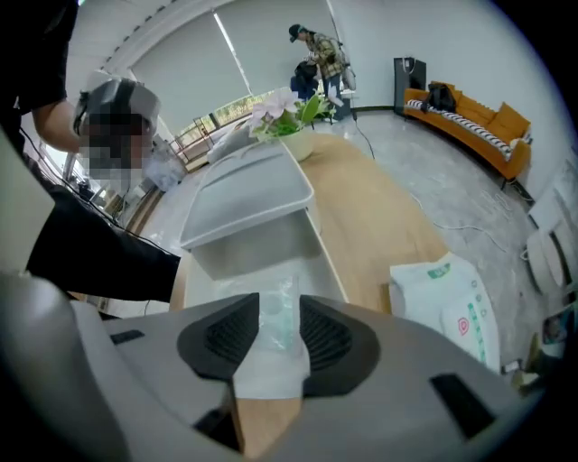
Compared with the point at <256, 219>, is the point at <251, 172> closer to the camera? (yes/no)

No

Is the gap between the camera and the point at <391, 222> smaller than 20 inches? (yes/no)

Yes

Measure the point at <337, 234> to the point at <251, 172>, straight line. Roughly is fine. Write numbers in words.

Seven inches

How much distance lies between the point at <357, 267> and the point at <391, 222>, point to point? Roughly is fine. Write numbers in words.

Four inches

Give the depth of the point at <288, 170> relative to the camera. Roughly is fine. Write numbers in words.

Eight inches

Is the gap between the camera and the point at <337, 234> smaller than 6.3 inches? (yes/no)

No

